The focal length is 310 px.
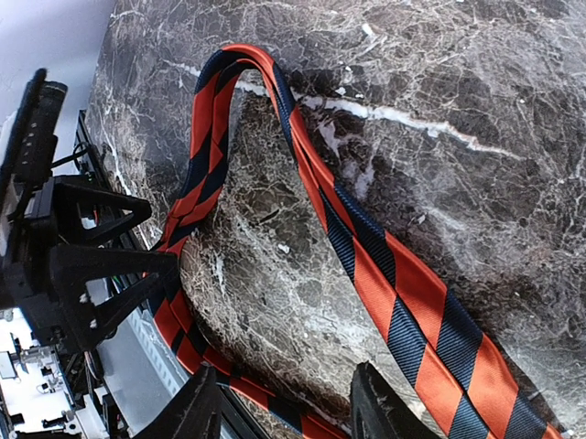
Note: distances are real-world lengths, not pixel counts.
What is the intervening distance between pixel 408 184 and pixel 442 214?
0.02 m

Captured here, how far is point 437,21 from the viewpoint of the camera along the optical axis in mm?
104

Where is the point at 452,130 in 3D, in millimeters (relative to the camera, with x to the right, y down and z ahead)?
(67, -36, 109)

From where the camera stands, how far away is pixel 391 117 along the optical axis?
0.12 metres

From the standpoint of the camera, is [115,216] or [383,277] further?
[115,216]

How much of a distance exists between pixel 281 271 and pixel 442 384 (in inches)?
4.15

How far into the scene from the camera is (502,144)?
9.6cm

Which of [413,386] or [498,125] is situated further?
[413,386]

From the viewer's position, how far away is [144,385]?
0.37 metres

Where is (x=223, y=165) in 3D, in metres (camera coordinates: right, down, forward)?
(-0.039, -0.035, 0.197)

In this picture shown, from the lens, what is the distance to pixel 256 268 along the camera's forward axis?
19.0 cm

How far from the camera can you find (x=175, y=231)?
0.709ft

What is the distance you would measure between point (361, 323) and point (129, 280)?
0.30 meters

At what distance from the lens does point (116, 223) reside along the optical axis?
0.746 feet

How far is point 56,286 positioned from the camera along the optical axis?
12.7 centimetres

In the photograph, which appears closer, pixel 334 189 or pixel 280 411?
pixel 334 189

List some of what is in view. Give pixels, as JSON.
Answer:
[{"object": "tie", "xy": [402, 302]}]

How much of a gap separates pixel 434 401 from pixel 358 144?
12.4 cm
